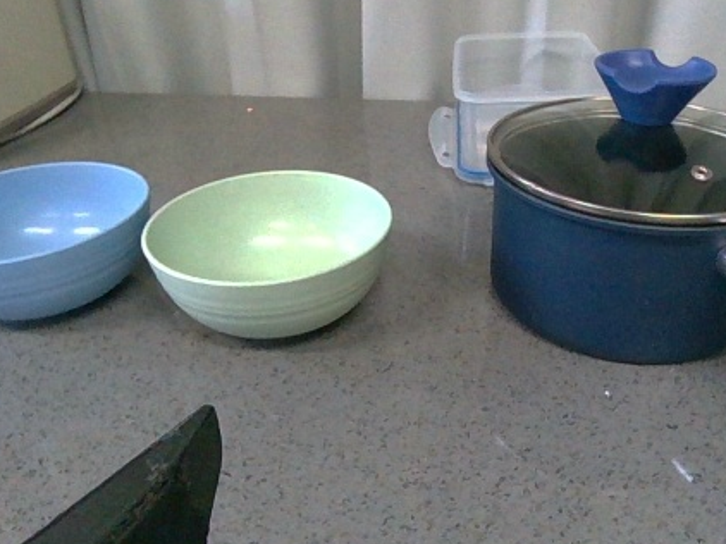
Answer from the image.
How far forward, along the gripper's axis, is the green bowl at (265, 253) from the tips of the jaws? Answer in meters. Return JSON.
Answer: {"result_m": 0.297}
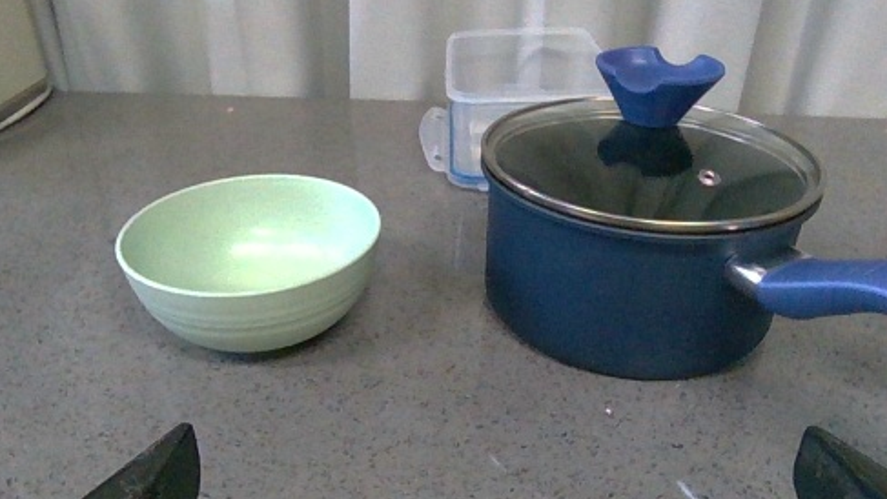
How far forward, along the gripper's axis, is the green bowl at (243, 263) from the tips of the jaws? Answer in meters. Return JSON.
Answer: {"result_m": 0.297}
